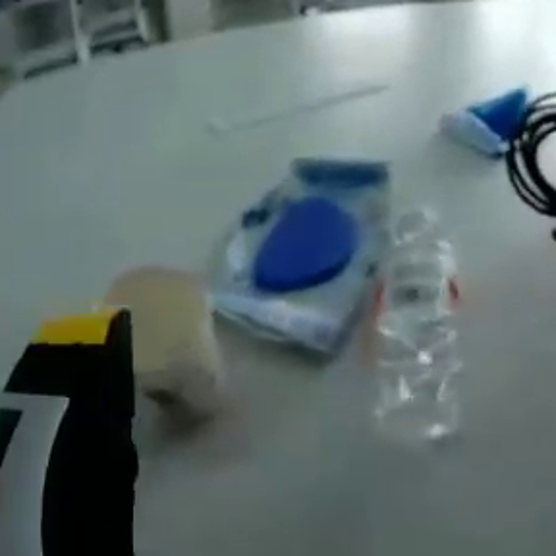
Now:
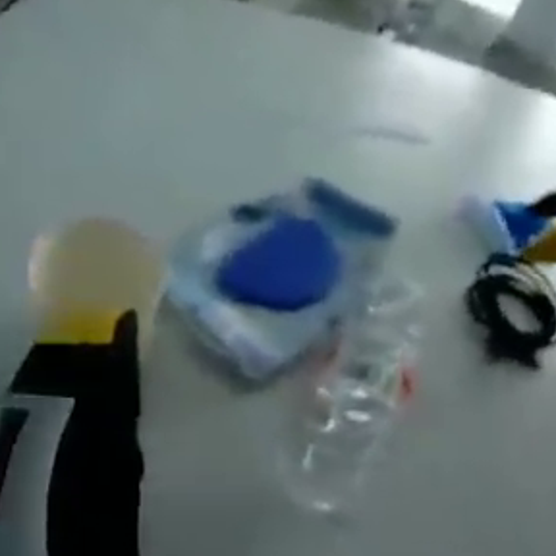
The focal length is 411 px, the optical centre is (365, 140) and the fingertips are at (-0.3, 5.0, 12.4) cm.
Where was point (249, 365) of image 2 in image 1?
[314, 341]
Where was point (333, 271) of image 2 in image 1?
[350, 230]
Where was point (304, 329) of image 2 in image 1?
[347, 288]
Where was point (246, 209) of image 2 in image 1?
[252, 213]
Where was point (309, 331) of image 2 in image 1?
[353, 287]
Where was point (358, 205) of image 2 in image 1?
[347, 166]
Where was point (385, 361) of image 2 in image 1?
[430, 279]
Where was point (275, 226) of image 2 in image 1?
[284, 216]
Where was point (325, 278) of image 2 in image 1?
[346, 239]
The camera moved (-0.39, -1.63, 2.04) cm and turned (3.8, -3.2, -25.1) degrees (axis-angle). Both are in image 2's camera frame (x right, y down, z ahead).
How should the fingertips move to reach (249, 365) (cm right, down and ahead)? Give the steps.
Match in image 1: (314, 341)
Lens distortion: too large to triangulate
Depth ≈ 20.9 cm
Right of the camera ≈ -6.9 cm
Down from the camera ≈ 13.3 cm
From the fingertips = (right, down, depth) - fingertips = (-6.9, 13.3, 20.9) - (-0.3, 5.0, 12.4) = (-6.6, 8.3, 8.5) cm
If I closed now, would that point be between the fingertips? no
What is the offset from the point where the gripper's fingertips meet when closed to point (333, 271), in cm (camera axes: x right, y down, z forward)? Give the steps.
Match in image 1: (350, 230)
Lens distortion: too large to triangulate
Depth ≈ 31.7 cm
Right of the camera ≈ -2.6 cm
Down from the camera ≈ 10.5 cm
From the fingertips = (right, down, depth) - fingertips = (-2.6, 10.5, 31.7) - (-0.3, 5.0, 12.4) = (-2.3, 5.5, 19.3) cm
If I closed now, would that point be between the fingertips? no
